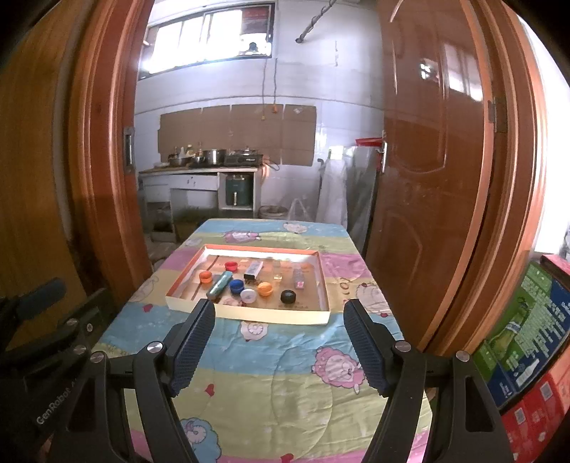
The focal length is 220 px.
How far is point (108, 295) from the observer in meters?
0.115

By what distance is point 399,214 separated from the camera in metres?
0.884

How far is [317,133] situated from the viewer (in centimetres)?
205.4

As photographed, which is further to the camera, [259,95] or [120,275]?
[259,95]

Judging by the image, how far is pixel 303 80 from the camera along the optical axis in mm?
1823

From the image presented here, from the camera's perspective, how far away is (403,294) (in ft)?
2.563

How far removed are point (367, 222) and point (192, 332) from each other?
1.502m

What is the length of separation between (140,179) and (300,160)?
5.685 feet

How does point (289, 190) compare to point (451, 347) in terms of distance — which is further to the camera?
point (289, 190)

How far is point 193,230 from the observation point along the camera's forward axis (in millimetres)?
2018

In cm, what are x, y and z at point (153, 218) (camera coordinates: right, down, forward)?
(-135.1, -26.5, 204.0)

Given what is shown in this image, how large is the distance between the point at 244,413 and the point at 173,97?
2.799 meters

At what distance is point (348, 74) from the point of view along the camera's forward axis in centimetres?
175.5

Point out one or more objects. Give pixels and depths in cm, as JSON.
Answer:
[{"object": "shallow cream box lid", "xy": [249, 314], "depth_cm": 35.6}, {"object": "black cap", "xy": [288, 296], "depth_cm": 41.0}]

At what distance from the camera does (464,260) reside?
44.4cm

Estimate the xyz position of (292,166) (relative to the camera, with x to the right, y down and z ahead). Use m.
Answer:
(0.116, -0.808, 2.202)

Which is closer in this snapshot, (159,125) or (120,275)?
(120,275)

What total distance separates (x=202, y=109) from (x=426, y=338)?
8.641 feet
